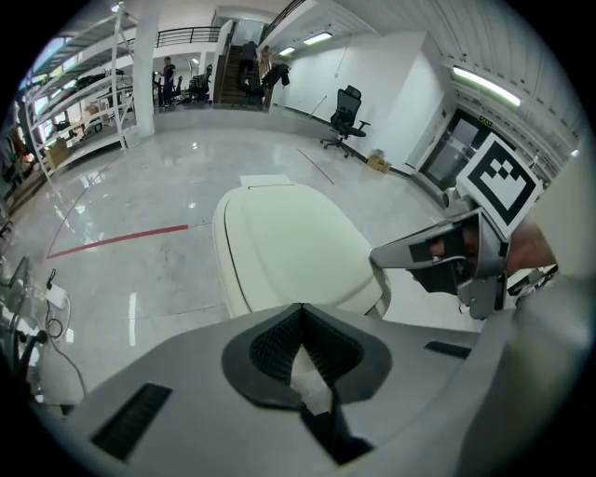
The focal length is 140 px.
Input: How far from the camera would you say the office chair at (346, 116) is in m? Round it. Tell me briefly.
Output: Roughly 1.9 metres.
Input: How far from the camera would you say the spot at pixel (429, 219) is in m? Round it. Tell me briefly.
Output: Roughly 1.6 metres.
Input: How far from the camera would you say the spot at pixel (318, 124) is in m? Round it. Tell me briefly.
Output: Roughly 2.3 metres.
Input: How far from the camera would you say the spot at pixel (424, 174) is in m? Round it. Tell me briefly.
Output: Roughly 3.0 metres.
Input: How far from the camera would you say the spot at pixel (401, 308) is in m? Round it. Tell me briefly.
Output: Roughly 0.6 metres.
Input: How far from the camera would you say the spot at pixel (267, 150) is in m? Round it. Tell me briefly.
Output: Roughly 1.4 metres.
